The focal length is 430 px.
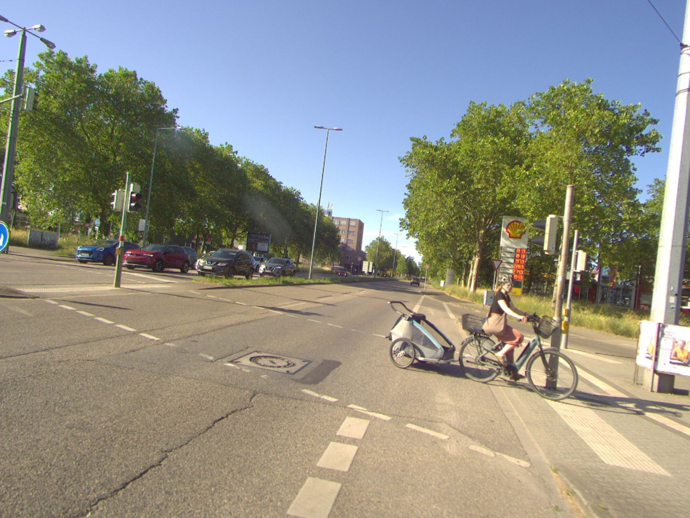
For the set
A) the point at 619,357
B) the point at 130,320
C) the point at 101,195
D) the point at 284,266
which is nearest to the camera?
the point at 130,320

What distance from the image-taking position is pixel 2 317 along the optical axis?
6933mm

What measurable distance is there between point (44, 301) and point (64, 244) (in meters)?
36.7

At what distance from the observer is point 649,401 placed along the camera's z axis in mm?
6806

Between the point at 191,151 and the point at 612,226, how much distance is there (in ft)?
140

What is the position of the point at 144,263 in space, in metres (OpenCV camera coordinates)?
(-10.25, 0.24, 22.29)

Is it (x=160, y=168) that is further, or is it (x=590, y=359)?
(x=160, y=168)

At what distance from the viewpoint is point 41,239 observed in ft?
123

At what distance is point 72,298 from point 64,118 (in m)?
33.1

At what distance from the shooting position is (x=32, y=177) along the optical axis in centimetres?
3732

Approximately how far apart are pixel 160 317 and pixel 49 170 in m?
36.7

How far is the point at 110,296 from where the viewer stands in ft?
34.9

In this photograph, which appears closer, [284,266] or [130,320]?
[130,320]

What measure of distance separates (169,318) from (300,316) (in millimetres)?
4095

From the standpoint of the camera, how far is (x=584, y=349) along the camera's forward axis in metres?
13.1

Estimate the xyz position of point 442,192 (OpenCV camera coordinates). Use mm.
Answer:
(7259, -4744, 31406)

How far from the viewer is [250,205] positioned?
62.2 m

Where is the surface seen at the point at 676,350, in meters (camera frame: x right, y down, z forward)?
(6.14, 1.63, 7.58)

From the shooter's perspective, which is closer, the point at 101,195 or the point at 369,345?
the point at 369,345

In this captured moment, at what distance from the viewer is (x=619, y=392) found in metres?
7.18

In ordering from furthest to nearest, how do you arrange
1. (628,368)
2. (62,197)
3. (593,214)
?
(62,197) > (593,214) > (628,368)

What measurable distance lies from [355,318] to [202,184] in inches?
2011

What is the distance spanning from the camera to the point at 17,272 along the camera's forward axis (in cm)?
1402
